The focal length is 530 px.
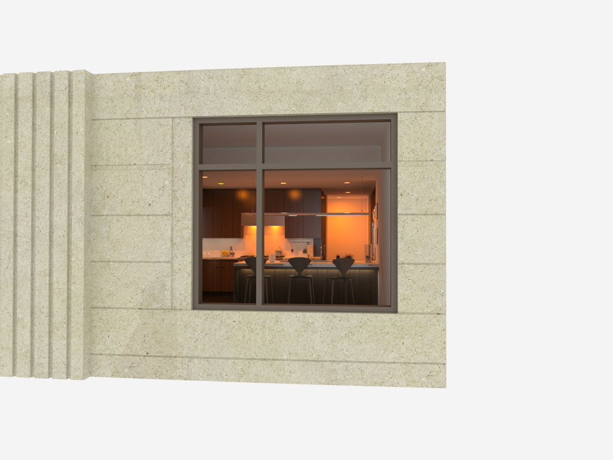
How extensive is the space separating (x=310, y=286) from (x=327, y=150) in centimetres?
248

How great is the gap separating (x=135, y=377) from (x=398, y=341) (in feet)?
9.90

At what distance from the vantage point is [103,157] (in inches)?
243

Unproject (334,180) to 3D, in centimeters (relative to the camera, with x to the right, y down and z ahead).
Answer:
(60, -103, 1112)

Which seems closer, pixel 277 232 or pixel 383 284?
pixel 383 284

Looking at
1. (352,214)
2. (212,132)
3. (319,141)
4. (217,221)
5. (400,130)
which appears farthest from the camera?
(217,221)

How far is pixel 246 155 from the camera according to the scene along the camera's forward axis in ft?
30.9

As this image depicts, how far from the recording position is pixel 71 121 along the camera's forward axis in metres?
6.10

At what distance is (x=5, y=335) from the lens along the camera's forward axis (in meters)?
6.15

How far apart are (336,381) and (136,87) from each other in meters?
4.03

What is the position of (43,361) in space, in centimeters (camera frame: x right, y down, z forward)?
(-301, 150, 608)

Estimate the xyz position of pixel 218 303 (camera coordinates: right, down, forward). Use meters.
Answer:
(-1.02, 0.85, 6.15)

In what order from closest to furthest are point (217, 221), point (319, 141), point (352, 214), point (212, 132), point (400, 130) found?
1. point (400, 130)
2. point (212, 132)
3. point (319, 141)
4. point (352, 214)
5. point (217, 221)

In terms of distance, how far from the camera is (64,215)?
6.06 m

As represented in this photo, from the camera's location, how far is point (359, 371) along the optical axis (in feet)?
19.0

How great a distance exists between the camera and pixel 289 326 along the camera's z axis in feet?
19.3

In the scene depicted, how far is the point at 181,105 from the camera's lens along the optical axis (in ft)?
19.8

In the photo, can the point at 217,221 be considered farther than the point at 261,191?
Yes

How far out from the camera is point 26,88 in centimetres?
615

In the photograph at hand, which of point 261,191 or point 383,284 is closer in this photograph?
point 261,191

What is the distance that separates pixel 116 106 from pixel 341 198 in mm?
10824

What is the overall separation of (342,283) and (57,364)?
538cm

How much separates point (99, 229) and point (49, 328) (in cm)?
126
